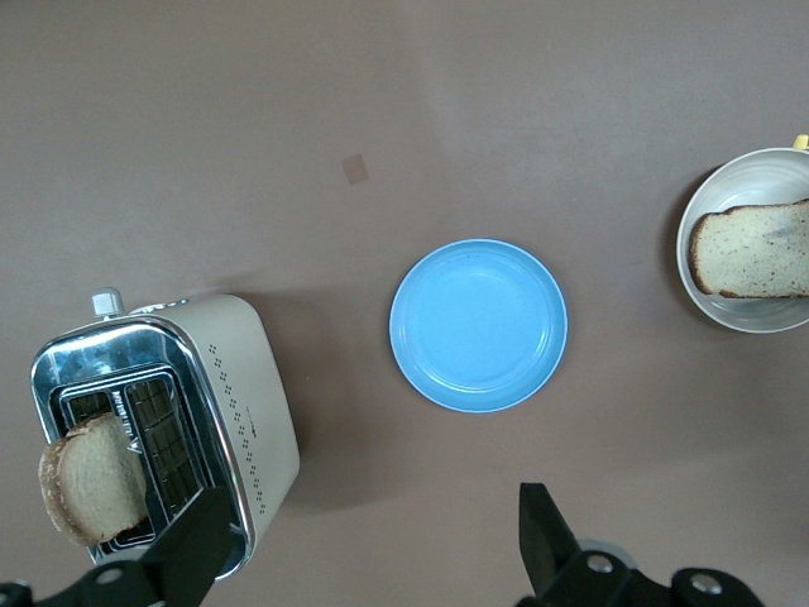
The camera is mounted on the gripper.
quick one: does the toaster move right or left to get to the blue plate at (478,315)?

right

Keeping the bread slice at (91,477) fixed, does the gripper need to slide rightward to come in line with it?

no

If the robot picked up the blue plate at (478,315), which way would it have to carry it in the image to reach the bread slice, down or up?

down

